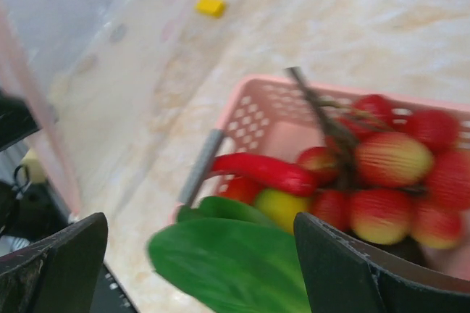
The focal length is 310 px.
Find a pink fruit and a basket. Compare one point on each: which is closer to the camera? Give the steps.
Pink fruit: pixel (392, 156), depth ≈ 19.1 cm
Basket: pixel (265, 126), depth ≈ 35.3 cm
Depths: 19.1 < 35.3
Closer: pink fruit
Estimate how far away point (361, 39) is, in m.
0.352
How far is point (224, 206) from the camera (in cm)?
24.2
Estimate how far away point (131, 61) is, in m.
0.564
